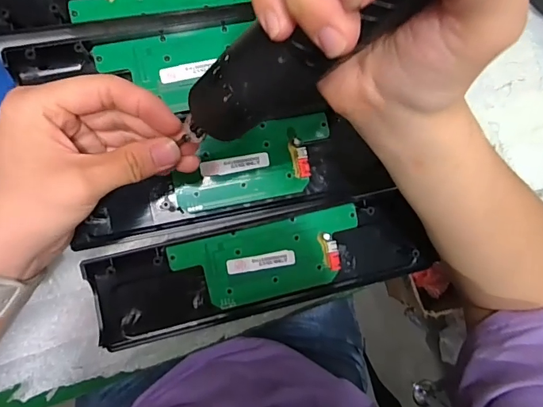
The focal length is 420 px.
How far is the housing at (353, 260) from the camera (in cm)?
30.7
